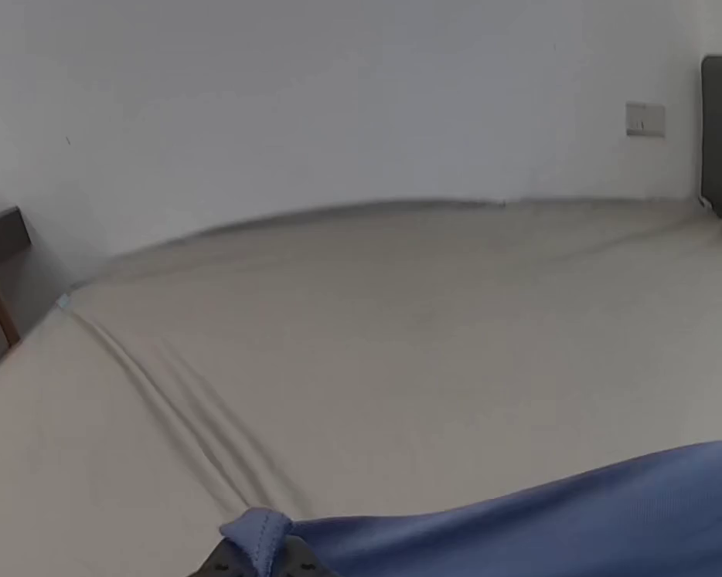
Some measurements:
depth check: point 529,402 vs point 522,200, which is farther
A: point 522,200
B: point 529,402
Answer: A
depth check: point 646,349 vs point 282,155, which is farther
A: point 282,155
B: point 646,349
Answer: A
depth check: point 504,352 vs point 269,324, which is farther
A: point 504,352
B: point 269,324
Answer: B
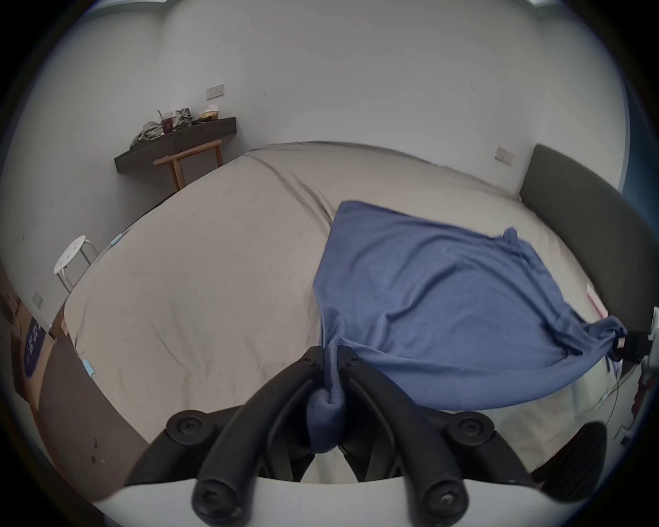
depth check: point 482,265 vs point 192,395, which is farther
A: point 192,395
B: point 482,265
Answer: B
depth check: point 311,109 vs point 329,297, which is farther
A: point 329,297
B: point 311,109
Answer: B
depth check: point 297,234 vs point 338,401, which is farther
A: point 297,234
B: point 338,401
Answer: A
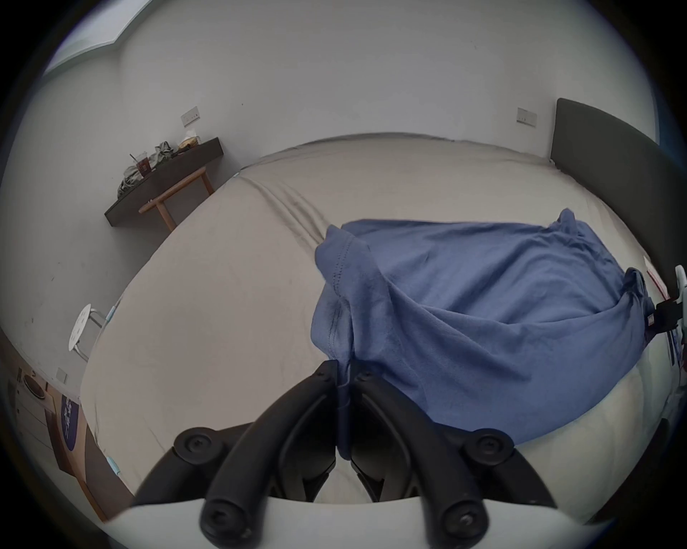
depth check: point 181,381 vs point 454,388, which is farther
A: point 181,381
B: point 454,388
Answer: A
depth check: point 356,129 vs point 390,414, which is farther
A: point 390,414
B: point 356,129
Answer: B
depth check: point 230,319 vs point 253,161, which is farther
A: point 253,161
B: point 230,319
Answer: A
